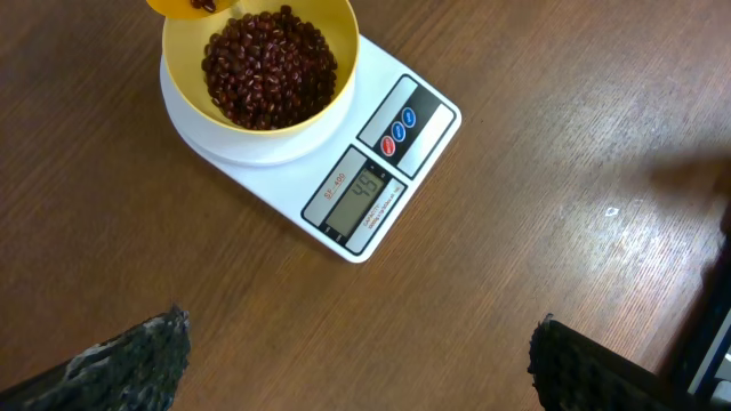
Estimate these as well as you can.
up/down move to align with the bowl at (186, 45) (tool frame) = up by 6 cm
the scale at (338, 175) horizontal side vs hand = left
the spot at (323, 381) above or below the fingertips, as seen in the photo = below
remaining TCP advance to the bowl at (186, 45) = 19 cm
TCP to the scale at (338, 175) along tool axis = 19 cm
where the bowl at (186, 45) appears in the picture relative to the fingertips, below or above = above
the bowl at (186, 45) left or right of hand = left
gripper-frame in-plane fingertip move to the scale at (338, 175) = left by 2 cm, down by 3 cm
